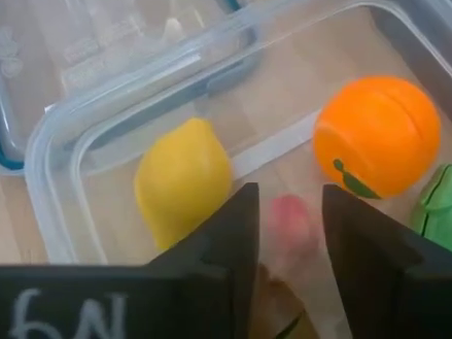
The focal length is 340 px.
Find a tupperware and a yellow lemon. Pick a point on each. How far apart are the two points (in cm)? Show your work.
Tupperware: pixel (61, 28), depth ≈ 21.5 cm
Yellow lemon: pixel (182, 182), depth ≈ 14.0 cm
Offset across the image ≈ 13.4 cm
Depth offset = 21.5 - 14.0 = 7.5 cm
Distance = sqrt(offset across the image^2 + depth offset^2) = sqrt(13.4^2 + 7.5^2) = 15.4 cm
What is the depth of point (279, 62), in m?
0.203
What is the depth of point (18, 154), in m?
0.187
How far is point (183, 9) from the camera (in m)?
0.214
